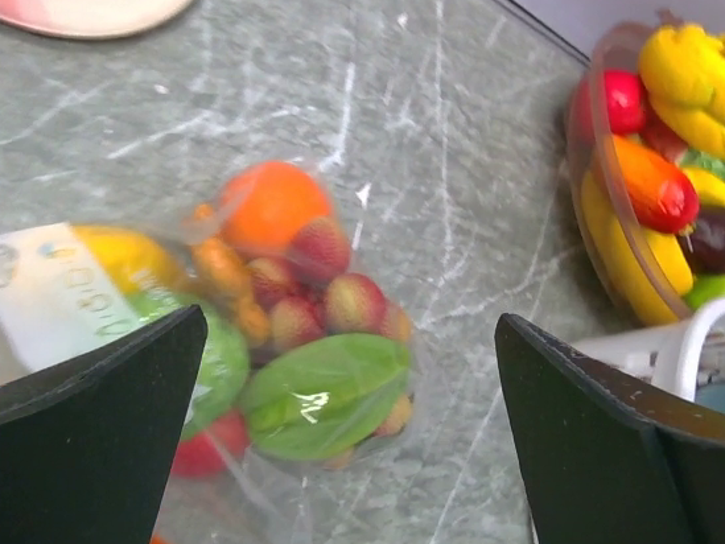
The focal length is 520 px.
Depth check: which is nearer the camera, the surface at [462, 107] or the surface at [140, 108]?
surface at [140, 108]

Let me know the depth of the surface at [136, 71]. (Unit: cm) Leave out the unit.
36.9

How far apart, point to point, are the surface at [140, 108] and the surface at [462, 107] (cm)? Leave out the unit.
30.9

Can you tell how far the surface at [606, 106] is from the camera (cm)? Leave out the unit.
50.9

distance the surface at [456, 15] and the surface at [606, 106]
(Unit: cm) Leave out the unit.
18.5

